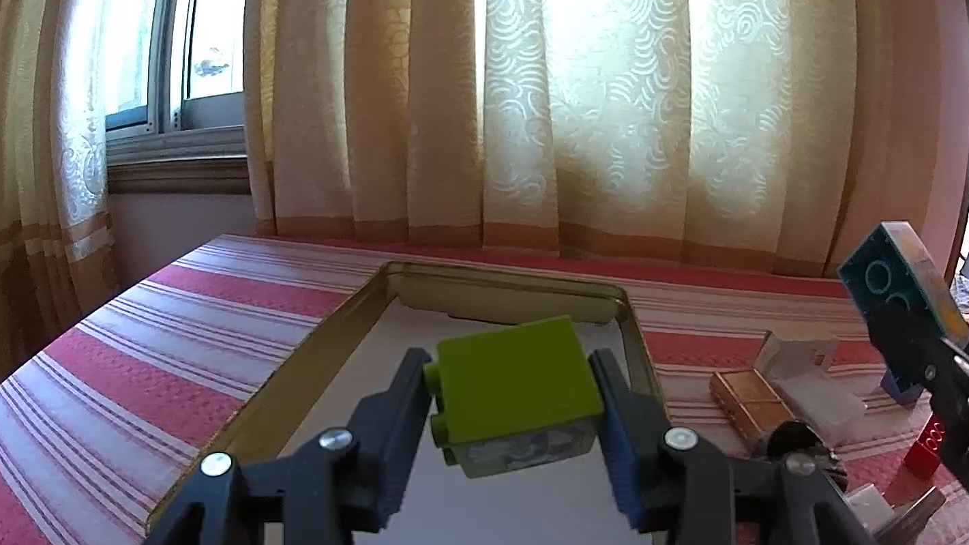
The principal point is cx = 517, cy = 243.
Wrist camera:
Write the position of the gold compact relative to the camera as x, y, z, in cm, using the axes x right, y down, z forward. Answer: 16.7, 10.1, 23.6
